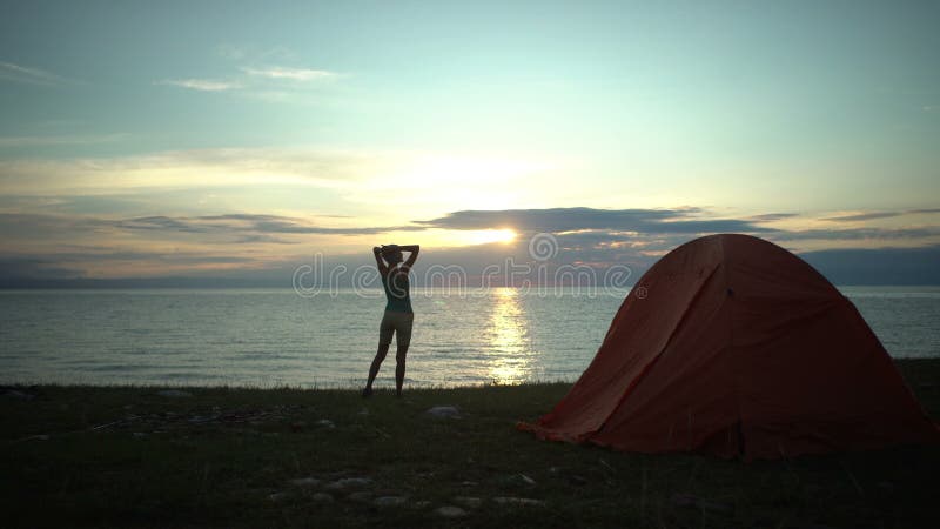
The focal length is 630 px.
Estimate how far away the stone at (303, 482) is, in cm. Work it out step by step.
Edge pixels: (291, 483), (320, 480)
True size ≈ 31.2 cm
Apparent size = √((320 - 291)² + (483 - 480)²) = 29 px
Depth = focal length · true size / apparent size = 630 · 31.2 / 29 = 677.8 cm
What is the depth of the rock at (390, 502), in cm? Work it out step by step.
Edge pixels: (373, 502), (407, 500)
True size ≈ 32.1 cm
Apparent size = √((407 - 373)² + (502 - 500)²) = 34 px
Depth = focal length · true size / apparent size = 630 · 32.1 / 34 = 594.8 cm
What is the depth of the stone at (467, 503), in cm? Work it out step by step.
Edge pixels: (454, 500), (483, 502)
True size ≈ 27.5 cm
Apparent size = √((483 - 454)² + (502 - 500)²) = 29 px
Depth = focal length · true size / apparent size = 630 · 27.5 / 29 = 597.4 cm
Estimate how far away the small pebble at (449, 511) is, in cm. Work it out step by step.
Edge pixels: (435, 511), (466, 511)
True size ≈ 28.2 cm
Apparent size = 466 - 435 = 31 px
Depth = focal length · true size / apparent size = 630 · 28.2 / 31 = 573.1 cm
